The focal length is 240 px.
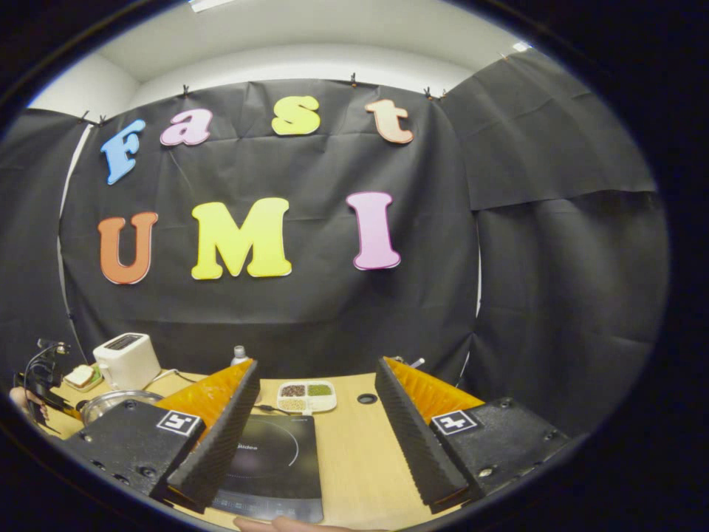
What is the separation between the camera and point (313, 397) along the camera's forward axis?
538mm

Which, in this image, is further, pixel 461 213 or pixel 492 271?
pixel 461 213

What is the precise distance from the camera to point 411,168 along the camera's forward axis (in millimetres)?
837

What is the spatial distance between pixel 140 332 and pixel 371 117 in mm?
1394

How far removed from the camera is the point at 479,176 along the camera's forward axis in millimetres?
795

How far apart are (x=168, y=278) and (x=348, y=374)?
2.555 ft

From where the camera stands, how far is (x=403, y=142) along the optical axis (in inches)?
33.94

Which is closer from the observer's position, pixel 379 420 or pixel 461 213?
pixel 379 420

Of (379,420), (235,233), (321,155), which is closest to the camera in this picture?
(379,420)

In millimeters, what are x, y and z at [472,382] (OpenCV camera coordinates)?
(529, 543, 807)

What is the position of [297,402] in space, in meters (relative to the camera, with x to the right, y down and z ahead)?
(-0.134, 0.404, 0.512)

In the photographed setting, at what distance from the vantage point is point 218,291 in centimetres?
71.3

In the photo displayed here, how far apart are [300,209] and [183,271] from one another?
489 mm

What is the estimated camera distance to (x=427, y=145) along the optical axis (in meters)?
0.858

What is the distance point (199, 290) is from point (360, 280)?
0.564 metres

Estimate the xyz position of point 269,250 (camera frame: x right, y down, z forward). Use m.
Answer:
(-0.285, -0.063, 0.771)

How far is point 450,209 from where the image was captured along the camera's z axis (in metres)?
0.860

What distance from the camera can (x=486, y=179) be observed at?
762 millimetres

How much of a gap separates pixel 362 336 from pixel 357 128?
93.2 cm

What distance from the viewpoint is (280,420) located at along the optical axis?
39.3 centimetres

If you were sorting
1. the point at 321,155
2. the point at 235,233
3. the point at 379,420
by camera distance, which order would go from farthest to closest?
the point at 321,155
the point at 235,233
the point at 379,420

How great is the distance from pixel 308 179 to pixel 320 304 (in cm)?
51.0

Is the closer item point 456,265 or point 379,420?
point 379,420
